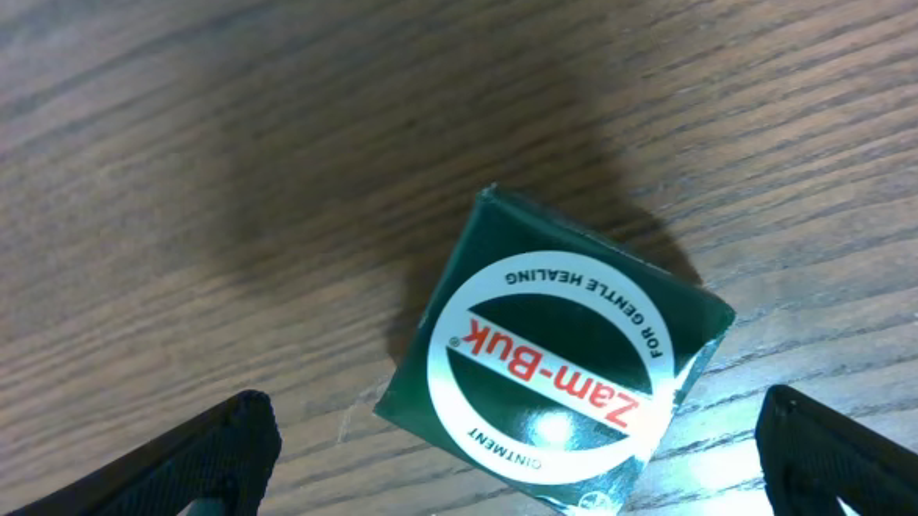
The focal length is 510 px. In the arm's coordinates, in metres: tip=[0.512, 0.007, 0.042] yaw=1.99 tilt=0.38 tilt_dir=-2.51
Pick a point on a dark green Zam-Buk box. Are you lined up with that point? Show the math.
Dark green Zam-Buk box: at (568, 338)
Going straight down, the gripper lands at: (508, 376)
Offset right in the picture ≈ 0.014 m
Offset up in the picture ≈ 0.009 m
Picture right, in the arm's axes = (cos(yaw), sin(yaw)) = (cos(1.99), sin(1.99)) = (-0.407, 0.913)
Picture up, in the arm's axes = (-sin(yaw), cos(yaw)) = (-0.913, -0.407)
Move = offset right × picture right + offset up × picture up = 0.014 × (-0.407, 0.913) + 0.009 × (-0.913, -0.407) = (-0.014, 0.009) m
Goal = tip + move = (0.512, 0.007) + (-0.014, 0.009) = (0.498, 0.016) m
Distance to move = √((-0.014)² + 0.009²) = 0.017 m
Lined up (within 0.02 m)? 0.017 < 0.02, so yes
